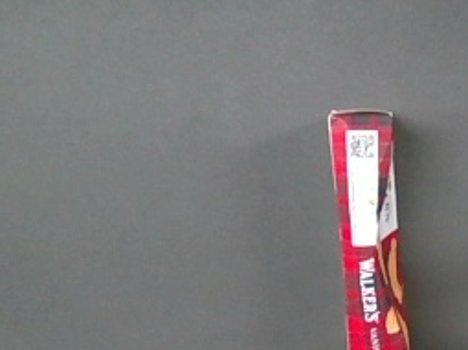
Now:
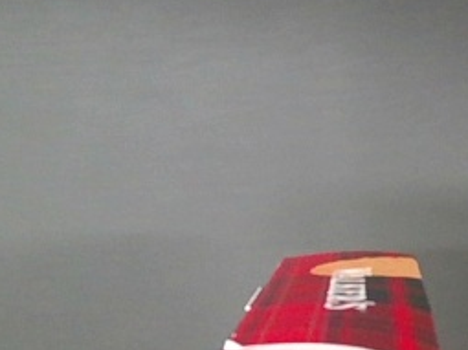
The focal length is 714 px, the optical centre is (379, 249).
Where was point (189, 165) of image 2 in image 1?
[406, 34]
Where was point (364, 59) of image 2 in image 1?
out of view
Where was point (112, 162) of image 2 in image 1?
[356, 39]
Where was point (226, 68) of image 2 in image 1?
out of view
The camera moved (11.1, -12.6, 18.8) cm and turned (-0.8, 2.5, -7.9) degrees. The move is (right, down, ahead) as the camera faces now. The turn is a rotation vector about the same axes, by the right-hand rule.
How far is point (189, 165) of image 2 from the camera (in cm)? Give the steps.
In image 1: (406, 34)
Lens distortion: small
With the camera's turn undone = (406, 34) rotated by (0.8, -2.5, 7.9) degrees = (405, 27)
Disparity in x = 405 − 189 = 216 px
Pixels from centre = 405 − 379 = 26 px
Depth = (focal length × move right − pixels from centre × move ahead) / disparity = (714 × 11.1 − 26 × 18.8) / 216 = (7925.4 − 488.8) / 216 = 7436.6 / 216 = 34.4 cm
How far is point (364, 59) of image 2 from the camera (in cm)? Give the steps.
In image 1: out of view, so can't triangulate
Depth ≈ 33.7 cm
